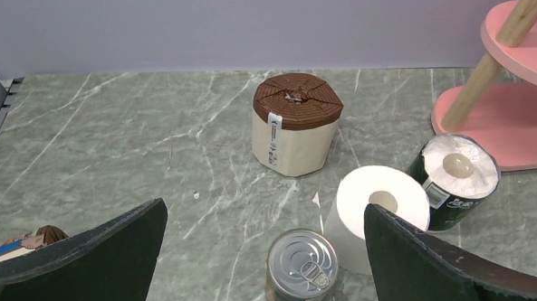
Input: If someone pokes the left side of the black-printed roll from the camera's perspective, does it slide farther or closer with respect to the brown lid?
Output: Farther
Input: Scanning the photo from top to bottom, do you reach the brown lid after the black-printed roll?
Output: No
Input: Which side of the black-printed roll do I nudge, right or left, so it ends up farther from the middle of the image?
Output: Left
